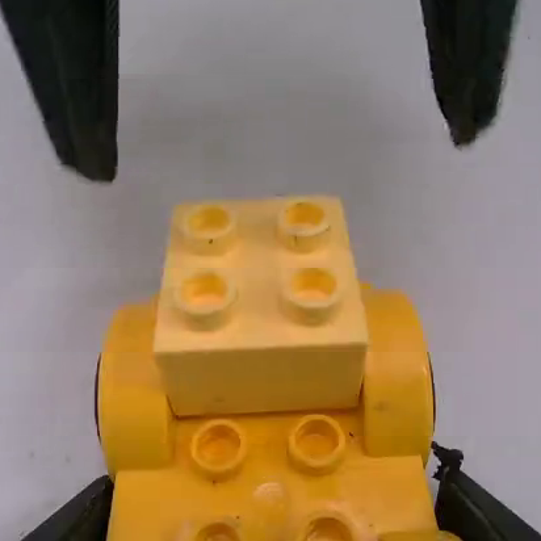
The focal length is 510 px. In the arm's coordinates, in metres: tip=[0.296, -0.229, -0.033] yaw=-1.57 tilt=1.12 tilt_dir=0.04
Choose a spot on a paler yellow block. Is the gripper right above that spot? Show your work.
Paler yellow block: pixel (260, 376)
Spot straight below the gripper: (279, 501)
Offset right in the picture: about 0.000 m
Offset up in the picture: about 0.010 m
Picture right, in the arm's axes = (cos(yaw), sin(yaw)) = (cos(-1.57), sin(-1.57)) = (0.001, -1.000)
Picture up, in the arm's axes = (-sin(yaw), cos(yaw)) = (1.000, 0.001)
Move = offset right * picture right + offset up * picture up = 0.000 * (0.001, -1.000) + 0.010 * (1.000, 0.001) = (0.010, 0.000) m
Target = tip + move = (0.296, -0.229) + (0.010, 0.000) = (0.306, -0.229) m
Distance to move = sqrt(0.010^2 + 0.000^2) = 0.010 m
Lined up (within 0.02 m)? 0.010 < 0.02, so yes
